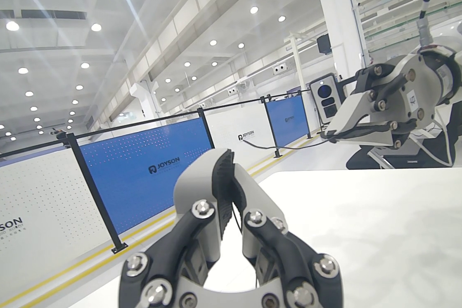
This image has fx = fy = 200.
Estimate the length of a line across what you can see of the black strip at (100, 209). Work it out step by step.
Actual span ≈ 113.4 cm
Edges: (66, 137), (120, 250)
Apparent span = √((120 - 66)² + (250 - 137)²) = 125 px
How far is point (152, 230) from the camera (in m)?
2.123
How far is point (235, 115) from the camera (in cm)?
305.5
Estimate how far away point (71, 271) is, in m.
1.685
